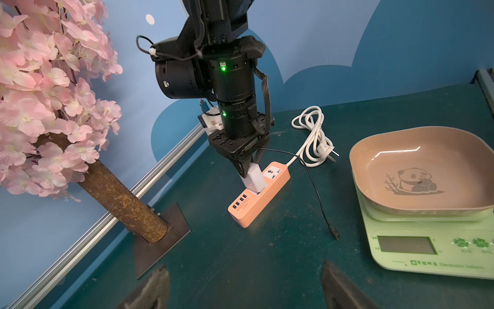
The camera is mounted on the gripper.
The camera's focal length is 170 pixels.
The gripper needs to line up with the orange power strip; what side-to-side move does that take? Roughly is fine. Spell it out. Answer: right: one centimetre
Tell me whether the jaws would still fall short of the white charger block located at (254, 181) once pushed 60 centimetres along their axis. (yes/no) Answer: no
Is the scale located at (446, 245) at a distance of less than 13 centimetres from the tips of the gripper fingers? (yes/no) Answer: no
